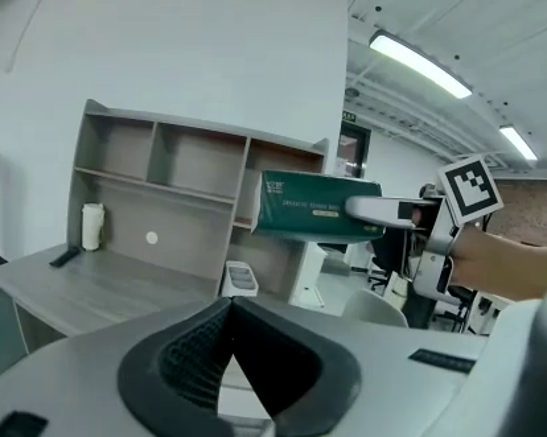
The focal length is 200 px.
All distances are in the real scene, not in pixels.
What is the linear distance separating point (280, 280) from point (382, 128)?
405.0 centimetres

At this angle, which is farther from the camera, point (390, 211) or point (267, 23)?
point (267, 23)

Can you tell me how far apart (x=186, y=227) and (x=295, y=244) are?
1.375 feet

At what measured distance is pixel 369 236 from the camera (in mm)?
239

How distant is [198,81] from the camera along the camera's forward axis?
24.70 inches

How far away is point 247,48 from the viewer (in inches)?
25.15

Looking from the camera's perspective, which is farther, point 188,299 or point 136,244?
point 136,244

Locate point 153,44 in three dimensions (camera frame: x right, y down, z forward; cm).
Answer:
(-46.0, -74.0, 55.5)

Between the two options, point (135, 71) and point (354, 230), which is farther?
point (135, 71)

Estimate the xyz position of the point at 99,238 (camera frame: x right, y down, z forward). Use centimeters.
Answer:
(-70.0, 9.6, 62.0)

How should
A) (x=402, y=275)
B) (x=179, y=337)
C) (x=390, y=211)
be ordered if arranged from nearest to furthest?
(x=179, y=337)
(x=390, y=211)
(x=402, y=275)

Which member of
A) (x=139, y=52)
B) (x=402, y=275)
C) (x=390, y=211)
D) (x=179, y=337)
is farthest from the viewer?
(x=139, y=52)

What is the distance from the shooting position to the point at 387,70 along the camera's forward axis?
83.01 inches

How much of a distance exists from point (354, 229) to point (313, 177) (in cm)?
7.6

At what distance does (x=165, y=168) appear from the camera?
662mm

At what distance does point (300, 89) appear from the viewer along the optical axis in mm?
706

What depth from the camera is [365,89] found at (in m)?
2.67

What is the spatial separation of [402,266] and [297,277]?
1.530ft

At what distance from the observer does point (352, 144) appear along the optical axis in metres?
3.68

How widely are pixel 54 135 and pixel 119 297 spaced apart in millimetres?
833

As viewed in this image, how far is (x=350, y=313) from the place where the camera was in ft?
3.11

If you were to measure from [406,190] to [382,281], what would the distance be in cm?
211.5

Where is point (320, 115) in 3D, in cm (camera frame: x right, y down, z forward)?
(19.7, -39.8, 73.8)
